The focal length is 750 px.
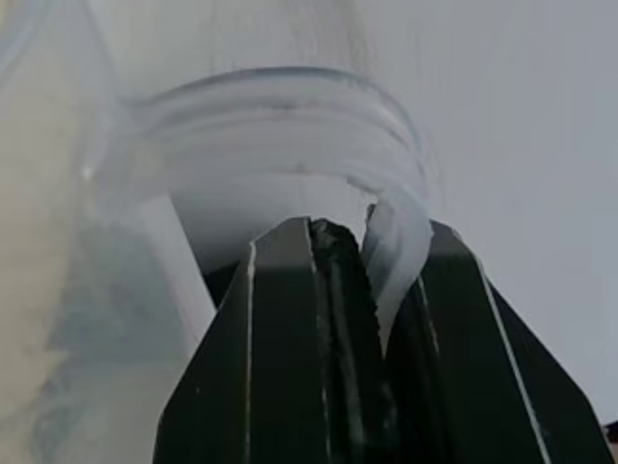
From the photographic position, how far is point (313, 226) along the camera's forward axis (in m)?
0.082

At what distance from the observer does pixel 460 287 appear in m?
0.071

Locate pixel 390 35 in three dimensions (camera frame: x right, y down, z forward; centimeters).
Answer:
(8.4, -20.5, 76.9)

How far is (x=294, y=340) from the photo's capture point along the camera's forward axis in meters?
0.066

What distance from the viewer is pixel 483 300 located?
7.1 centimetres

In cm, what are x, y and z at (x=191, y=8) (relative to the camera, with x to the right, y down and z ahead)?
(-12.0, -22.8, 74.6)

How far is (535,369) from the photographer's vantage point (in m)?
0.066

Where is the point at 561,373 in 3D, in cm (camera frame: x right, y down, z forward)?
(2.2, 1.2, 6.7)

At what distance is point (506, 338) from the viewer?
0.068 meters

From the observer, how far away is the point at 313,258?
76 millimetres

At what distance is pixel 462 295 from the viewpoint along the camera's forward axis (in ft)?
0.232

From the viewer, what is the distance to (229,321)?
0.226ft
